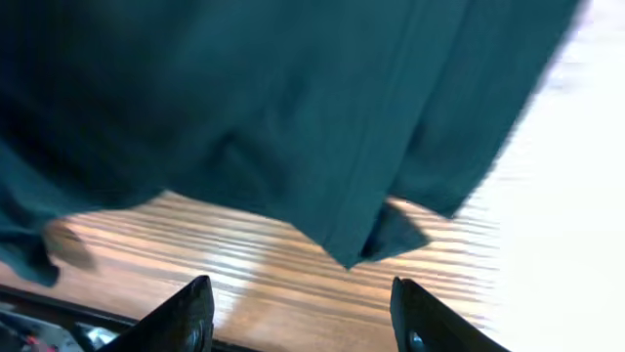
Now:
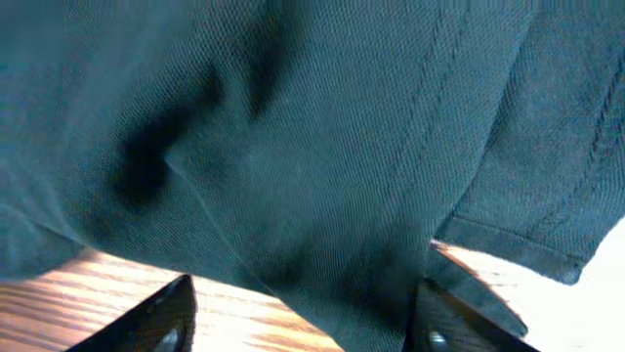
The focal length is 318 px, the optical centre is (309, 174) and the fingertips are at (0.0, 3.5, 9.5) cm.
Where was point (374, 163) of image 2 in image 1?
[345, 160]
